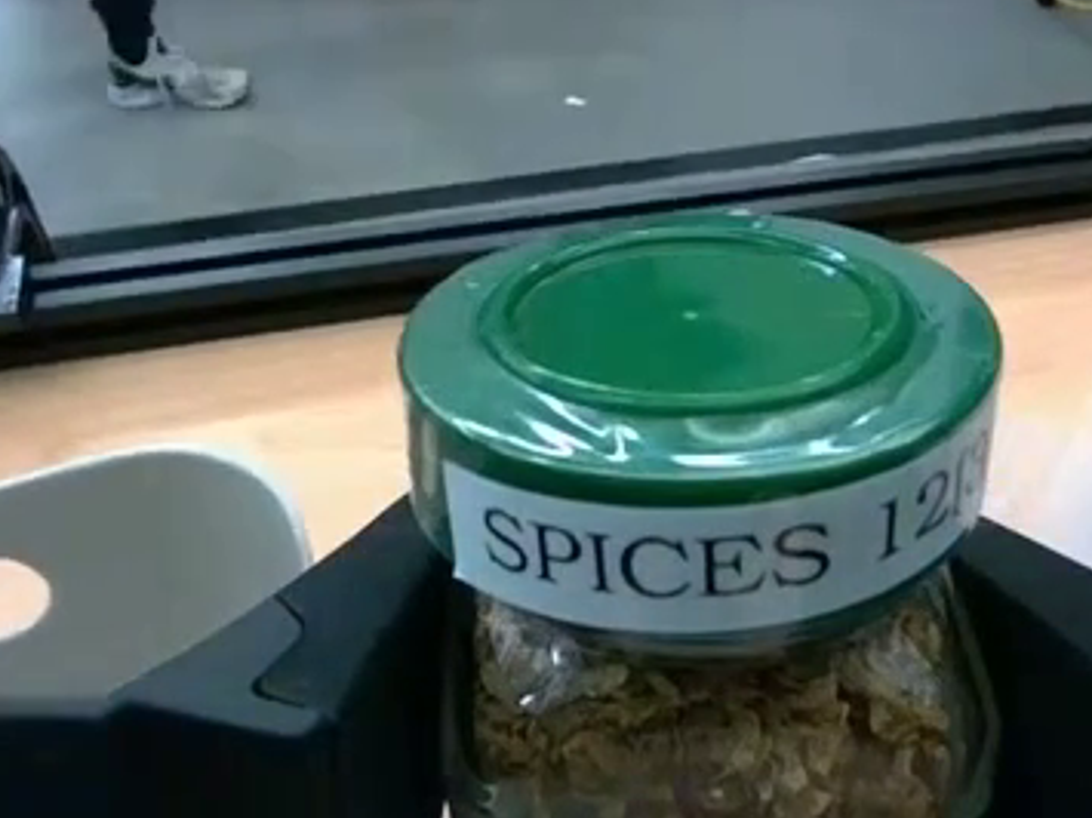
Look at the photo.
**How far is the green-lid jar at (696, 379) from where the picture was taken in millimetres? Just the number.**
72

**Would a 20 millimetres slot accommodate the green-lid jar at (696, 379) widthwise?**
No.

